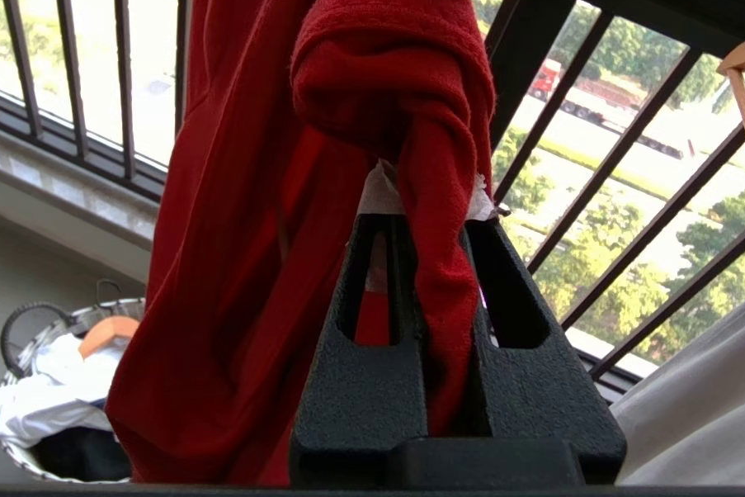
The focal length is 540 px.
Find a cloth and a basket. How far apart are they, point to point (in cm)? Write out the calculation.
Cloth: pixel (46, 404), depth ~ 85.4 cm
Basket: pixel (75, 322), depth ~ 97.3 cm
Gap across the image ~ 10.8 cm
Depth gap = 97.3 - 85.4 = 11.9 cm
Straight-line distance = sqrt(gap across the image**2 + depth gap**2) = sqrt(10.8**2 + 11.9**2) = 16.1 cm
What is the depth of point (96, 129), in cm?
120.1
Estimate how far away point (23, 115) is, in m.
1.242
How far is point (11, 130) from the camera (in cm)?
123.2
